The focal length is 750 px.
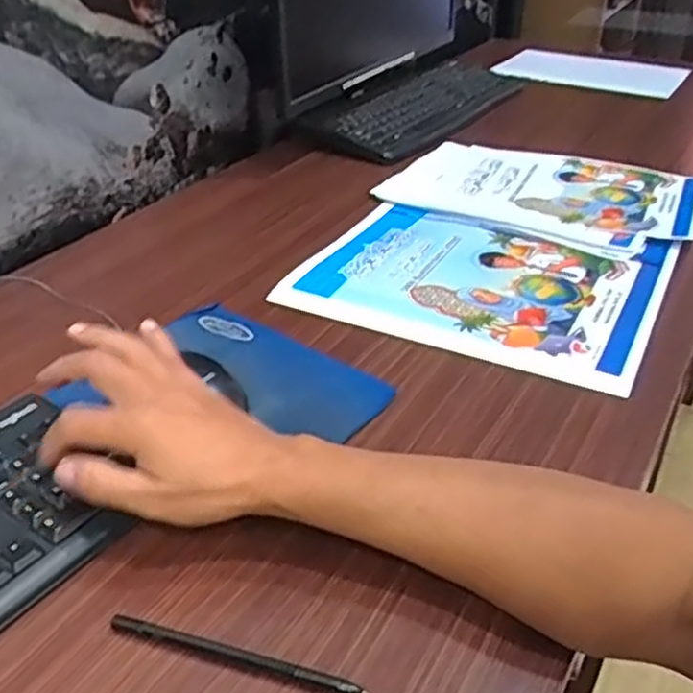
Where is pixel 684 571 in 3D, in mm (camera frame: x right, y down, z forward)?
(160, 107, 356)

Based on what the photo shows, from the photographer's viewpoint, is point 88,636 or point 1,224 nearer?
point 88,636

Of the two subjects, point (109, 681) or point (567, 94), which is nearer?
point (109, 681)

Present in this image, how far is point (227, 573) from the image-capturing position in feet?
1.412

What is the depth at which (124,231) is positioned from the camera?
34.83 inches

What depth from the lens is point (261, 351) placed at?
0.625 meters

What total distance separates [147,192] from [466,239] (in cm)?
39.5

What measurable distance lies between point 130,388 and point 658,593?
0.991 feet

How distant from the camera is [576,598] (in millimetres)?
380

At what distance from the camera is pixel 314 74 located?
1627 millimetres

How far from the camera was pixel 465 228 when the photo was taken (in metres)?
0.817

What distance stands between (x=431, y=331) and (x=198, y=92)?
1.668 ft

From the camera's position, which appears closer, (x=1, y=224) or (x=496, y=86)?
(x=1, y=224)

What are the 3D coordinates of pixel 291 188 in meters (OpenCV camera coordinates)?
(-0.066, -0.190, 0.908)

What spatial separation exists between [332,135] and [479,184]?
0.221m

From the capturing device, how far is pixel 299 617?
1.338 feet

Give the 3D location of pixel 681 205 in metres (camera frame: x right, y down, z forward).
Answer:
(0.413, -0.173, 0.927)

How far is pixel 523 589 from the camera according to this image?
391 mm

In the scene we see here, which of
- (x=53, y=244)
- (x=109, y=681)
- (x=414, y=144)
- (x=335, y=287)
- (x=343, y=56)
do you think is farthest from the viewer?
(x=343, y=56)

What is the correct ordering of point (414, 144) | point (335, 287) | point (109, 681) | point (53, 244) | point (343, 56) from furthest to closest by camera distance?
point (343, 56) → point (414, 144) → point (53, 244) → point (335, 287) → point (109, 681)

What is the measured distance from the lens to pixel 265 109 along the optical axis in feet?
3.502

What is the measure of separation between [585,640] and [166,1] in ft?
2.582
